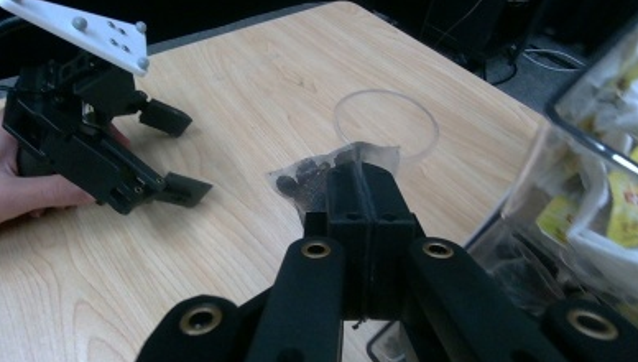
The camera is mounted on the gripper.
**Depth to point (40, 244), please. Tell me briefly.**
Depth: 25.8 cm.

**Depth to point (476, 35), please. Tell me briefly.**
Depth: 145.6 cm.

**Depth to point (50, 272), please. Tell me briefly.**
Depth: 24.6 cm.

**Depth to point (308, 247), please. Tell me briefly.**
Depth: 7.4 cm.

